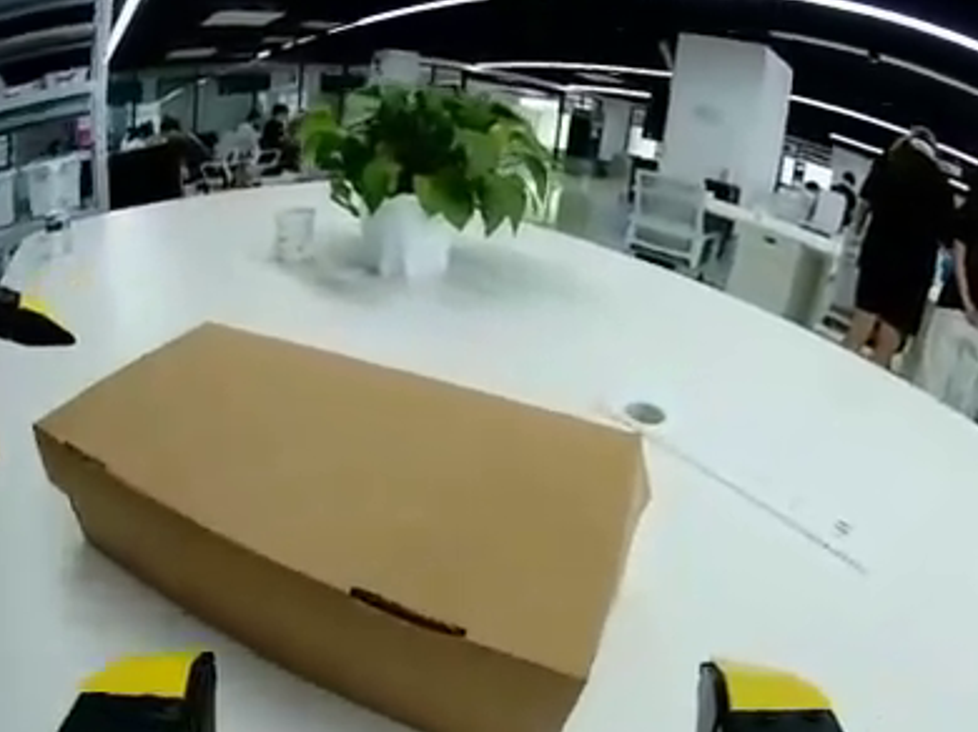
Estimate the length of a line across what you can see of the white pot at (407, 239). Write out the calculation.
Actual size ≈ 12.8 cm
Edge pixels: (364, 238), (450, 238)
Size in pixels = 450 - 364 = 86 px
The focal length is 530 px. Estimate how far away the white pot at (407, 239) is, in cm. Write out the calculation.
Distance = focal length * actual size / size in pixels = 530 * 12.8 / 86 = 78.9 cm
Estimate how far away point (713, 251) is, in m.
2.99
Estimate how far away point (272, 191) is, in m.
1.54
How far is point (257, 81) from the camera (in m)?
5.36
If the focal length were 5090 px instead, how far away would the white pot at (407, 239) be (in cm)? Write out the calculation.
Distance = focal length * actual size / size in pixels = 5090 * 12.8 / 86 = 757.6 cm
